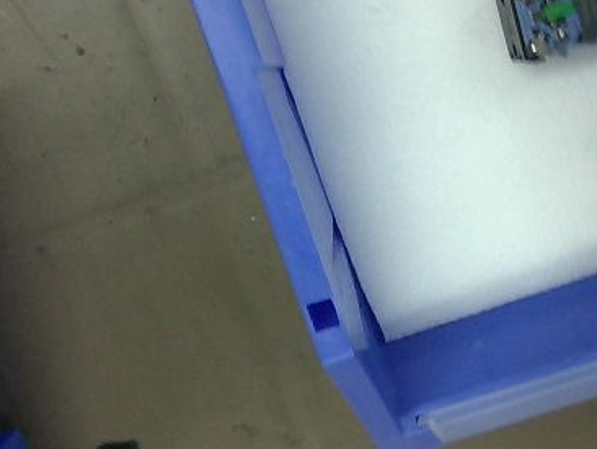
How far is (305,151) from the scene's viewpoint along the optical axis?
1.072ft

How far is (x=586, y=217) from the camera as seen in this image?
1.155ft

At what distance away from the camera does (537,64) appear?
33.6 cm

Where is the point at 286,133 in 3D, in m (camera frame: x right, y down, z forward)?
(-0.004, -0.032, 0.264)

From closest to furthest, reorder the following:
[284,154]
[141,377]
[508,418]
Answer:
[284,154] < [508,418] < [141,377]

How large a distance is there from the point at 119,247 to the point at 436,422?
174 millimetres

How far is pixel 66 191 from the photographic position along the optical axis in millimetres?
376

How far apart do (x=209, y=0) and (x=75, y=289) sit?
0.205 metres

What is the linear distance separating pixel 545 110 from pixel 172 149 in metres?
0.178

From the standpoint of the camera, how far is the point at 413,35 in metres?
0.334

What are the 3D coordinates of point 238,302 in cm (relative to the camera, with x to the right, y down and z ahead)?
(-3.0, 4.0, 38.6)

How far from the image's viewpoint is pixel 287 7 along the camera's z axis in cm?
33.3

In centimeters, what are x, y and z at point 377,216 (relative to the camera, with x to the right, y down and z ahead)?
(3.7, -0.4, 35.4)

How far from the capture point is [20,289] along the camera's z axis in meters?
0.388

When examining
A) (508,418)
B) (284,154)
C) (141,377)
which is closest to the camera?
(284,154)

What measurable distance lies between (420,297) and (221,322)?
102mm

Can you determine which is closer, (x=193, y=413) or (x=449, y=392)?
(x=449, y=392)

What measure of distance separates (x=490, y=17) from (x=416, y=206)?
92 mm

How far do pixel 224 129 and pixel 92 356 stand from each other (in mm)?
137

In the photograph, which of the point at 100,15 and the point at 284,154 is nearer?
the point at 284,154

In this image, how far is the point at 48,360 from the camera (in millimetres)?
397

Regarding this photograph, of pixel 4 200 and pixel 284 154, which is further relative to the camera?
pixel 4 200

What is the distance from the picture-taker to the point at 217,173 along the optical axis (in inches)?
14.61
